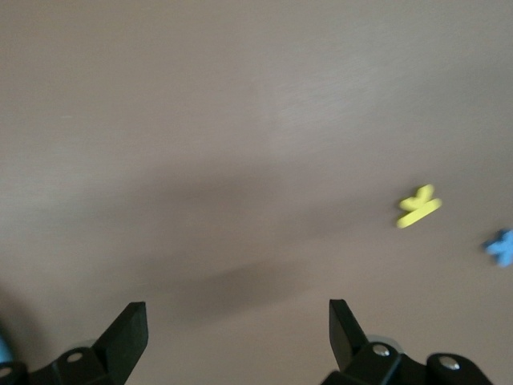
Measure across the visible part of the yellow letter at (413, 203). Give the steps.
Real span ≈ 2.0 cm
Opposite edges: (409, 196), (422, 217)
Span in the image = √((422 - 409)² + (217 - 196)²) = 25 px
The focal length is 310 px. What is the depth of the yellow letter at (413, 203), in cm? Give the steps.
Distance from the camera = focal length × real span / span in the image = 310 × 2.0 / 25 = 24.8 cm
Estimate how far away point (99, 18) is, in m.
0.230
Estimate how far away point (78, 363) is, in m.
0.100
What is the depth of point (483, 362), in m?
0.277
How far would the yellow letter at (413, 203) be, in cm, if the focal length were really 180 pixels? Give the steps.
Distance from the camera = focal length × real span / span in the image = 180 × 2.0 / 25 = 14.4 cm
